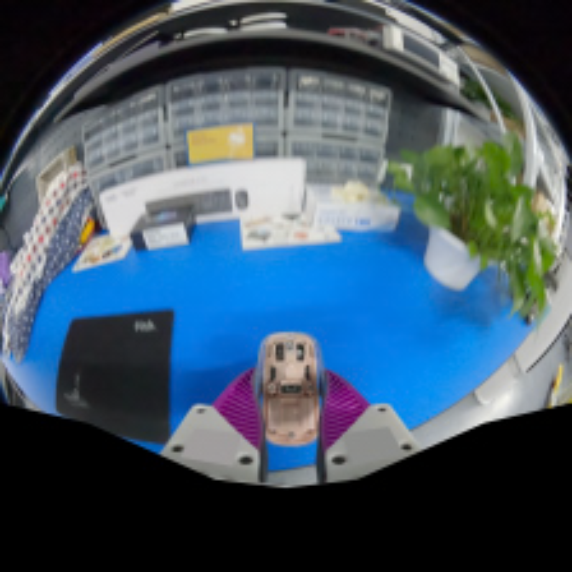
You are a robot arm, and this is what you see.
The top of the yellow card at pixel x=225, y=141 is 8.8 inches above the table.
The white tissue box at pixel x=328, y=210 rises 2.7 inches from the table.
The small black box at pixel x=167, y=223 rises 2.5 inches from the table.
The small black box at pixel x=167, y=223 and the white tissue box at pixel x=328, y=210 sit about 13.9 inches from each other.
